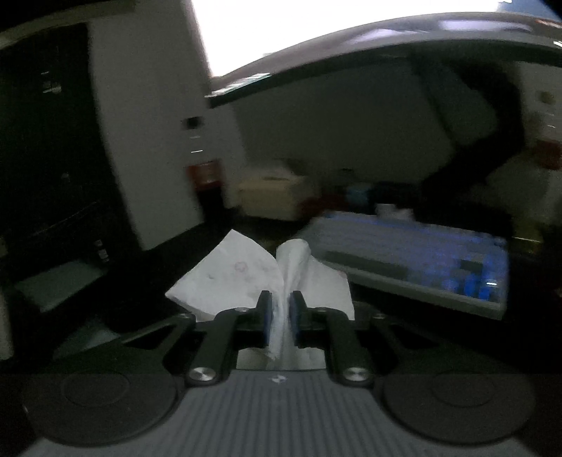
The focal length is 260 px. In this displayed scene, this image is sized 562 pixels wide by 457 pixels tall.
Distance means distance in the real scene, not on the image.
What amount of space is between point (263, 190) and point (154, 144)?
2.581 feet

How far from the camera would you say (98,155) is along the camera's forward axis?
0.937m

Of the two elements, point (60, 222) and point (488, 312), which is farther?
point (60, 222)

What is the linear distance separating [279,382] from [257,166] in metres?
0.580

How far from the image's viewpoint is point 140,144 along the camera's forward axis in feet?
3.274

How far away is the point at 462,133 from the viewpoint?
36.8 cm

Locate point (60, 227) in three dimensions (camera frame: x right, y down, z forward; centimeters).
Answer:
(-94.1, -1.9, 84.8)

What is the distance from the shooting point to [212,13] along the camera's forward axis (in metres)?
0.299

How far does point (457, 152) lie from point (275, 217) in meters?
0.397

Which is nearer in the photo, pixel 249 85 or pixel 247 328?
pixel 247 328

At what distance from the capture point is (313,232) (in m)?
0.409

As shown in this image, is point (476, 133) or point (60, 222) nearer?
point (476, 133)

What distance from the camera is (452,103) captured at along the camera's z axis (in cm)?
35.8

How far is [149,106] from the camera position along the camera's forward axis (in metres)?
0.945

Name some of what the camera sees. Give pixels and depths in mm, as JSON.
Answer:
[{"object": "monitor", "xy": [352, 46], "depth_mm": 221}, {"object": "white tissue", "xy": [243, 278], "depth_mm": 161}, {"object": "dark table", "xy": [253, 229], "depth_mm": 525}, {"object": "backlit keyboard", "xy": [415, 261], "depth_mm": 284}, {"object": "cream box", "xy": [271, 197], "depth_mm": 536}]

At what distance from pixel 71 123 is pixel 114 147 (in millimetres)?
252

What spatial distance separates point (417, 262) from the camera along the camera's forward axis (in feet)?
0.917

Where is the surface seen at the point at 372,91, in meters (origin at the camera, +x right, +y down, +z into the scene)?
(0.194, -0.288, 0.458)
